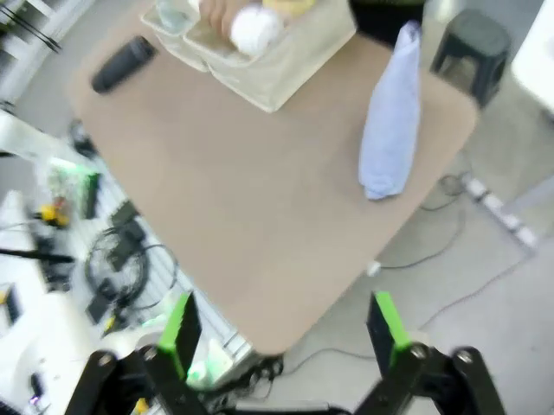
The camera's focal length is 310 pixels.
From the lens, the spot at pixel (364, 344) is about 1271 mm away.
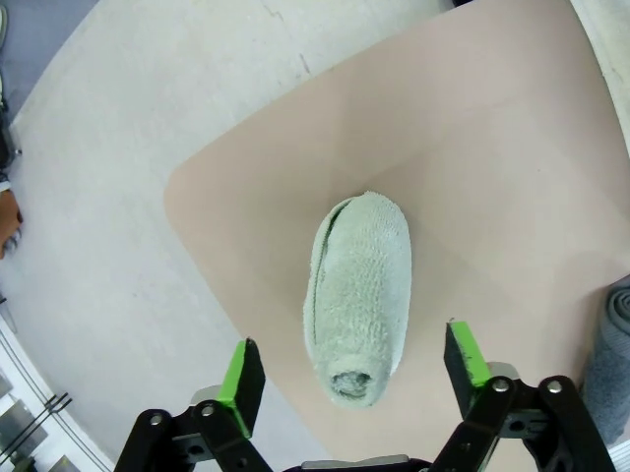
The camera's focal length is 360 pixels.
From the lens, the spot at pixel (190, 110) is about 1213 mm away.
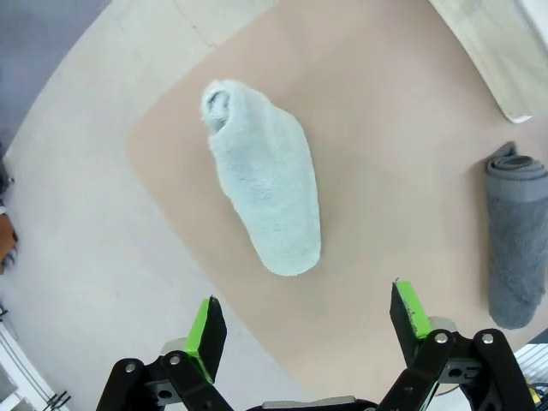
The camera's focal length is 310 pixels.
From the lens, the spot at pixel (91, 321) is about 1748 mm away.
